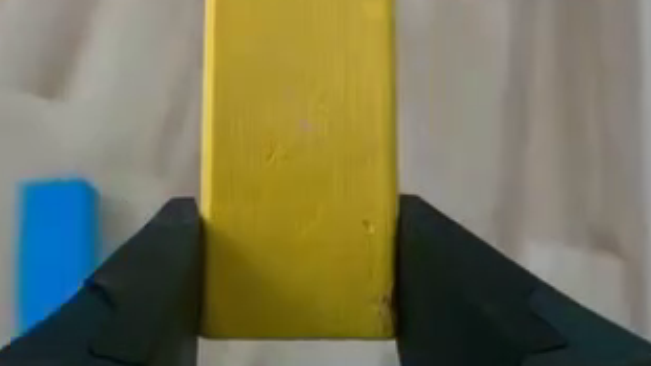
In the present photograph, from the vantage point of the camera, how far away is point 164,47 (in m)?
0.270

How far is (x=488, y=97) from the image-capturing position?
0.917 feet

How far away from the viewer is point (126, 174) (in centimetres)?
24.9

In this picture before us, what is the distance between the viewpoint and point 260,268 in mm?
96

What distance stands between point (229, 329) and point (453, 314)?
32 mm

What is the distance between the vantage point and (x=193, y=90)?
26.5 cm

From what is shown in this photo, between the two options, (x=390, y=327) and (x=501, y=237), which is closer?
(x=390, y=327)

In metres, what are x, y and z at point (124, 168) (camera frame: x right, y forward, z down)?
(-0.076, 0.250, -0.005)

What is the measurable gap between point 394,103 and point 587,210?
0.189 meters

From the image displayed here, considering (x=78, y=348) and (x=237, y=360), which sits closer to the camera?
(x=78, y=348)

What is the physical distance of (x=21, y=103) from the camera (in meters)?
0.253

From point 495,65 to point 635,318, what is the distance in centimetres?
10.6

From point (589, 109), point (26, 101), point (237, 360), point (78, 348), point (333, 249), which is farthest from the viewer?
point (589, 109)

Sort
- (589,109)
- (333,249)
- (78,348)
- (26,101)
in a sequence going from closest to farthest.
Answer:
(78,348) < (333,249) < (26,101) < (589,109)

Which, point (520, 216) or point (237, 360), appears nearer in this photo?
point (237, 360)

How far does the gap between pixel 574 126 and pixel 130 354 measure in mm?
249

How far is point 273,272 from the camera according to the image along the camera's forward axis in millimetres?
96

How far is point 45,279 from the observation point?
8.60 inches

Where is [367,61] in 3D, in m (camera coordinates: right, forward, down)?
(0.006, 0.100, -0.018)

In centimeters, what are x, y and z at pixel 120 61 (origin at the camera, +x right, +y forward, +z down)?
(-8.4, 26.5, -4.9)

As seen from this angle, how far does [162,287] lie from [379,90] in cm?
4.4

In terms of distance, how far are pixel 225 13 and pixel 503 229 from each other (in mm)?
185

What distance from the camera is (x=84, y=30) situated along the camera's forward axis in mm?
268
